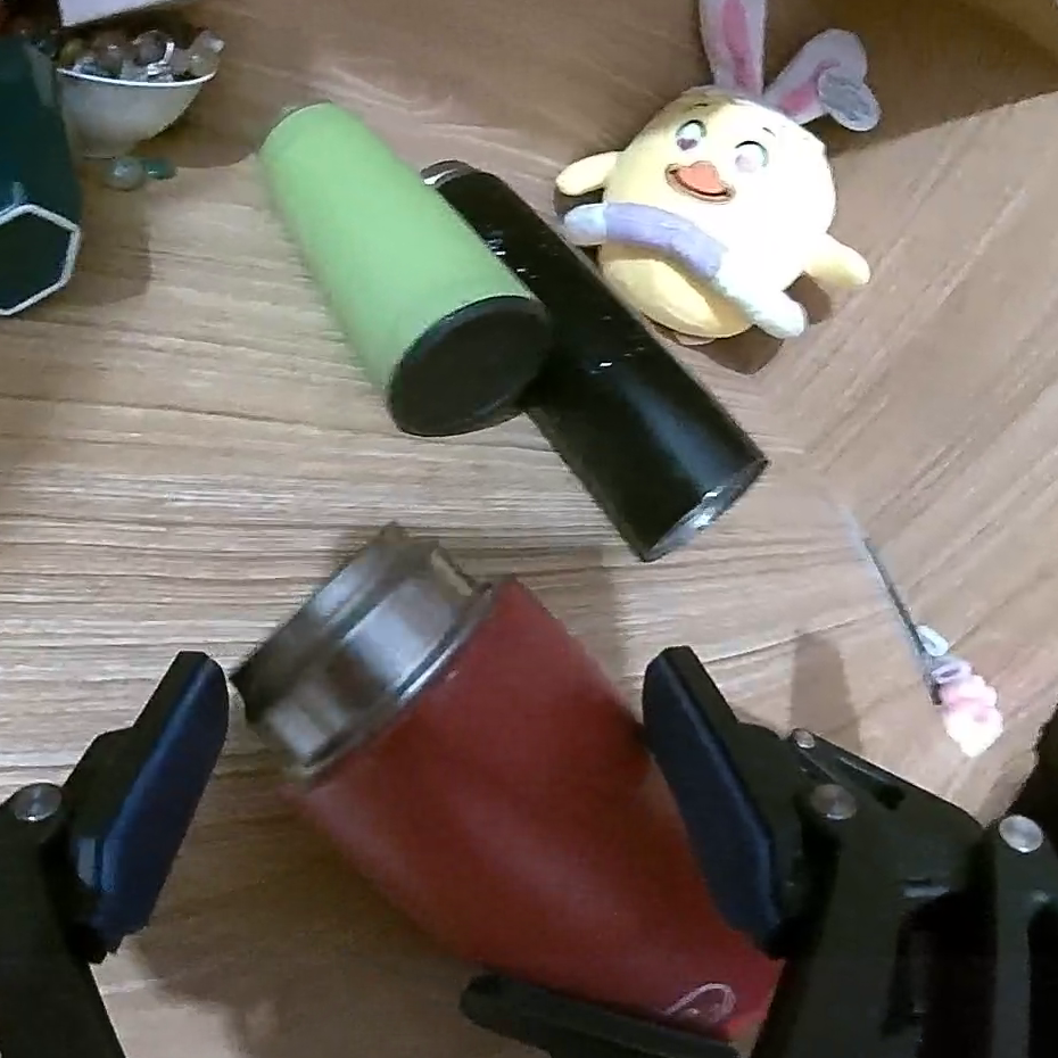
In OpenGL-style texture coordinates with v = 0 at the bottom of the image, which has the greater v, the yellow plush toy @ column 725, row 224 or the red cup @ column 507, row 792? The yellow plush toy
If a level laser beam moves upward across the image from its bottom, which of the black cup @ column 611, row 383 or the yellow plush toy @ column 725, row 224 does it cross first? The black cup
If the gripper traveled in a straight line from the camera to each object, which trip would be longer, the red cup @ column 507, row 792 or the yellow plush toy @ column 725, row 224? The yellow plush toy
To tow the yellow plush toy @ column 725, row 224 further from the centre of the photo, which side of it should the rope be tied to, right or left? Right
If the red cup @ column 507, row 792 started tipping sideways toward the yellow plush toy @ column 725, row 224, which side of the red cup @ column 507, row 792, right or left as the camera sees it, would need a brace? Right
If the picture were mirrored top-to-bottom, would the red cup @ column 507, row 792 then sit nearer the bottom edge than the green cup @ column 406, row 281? No
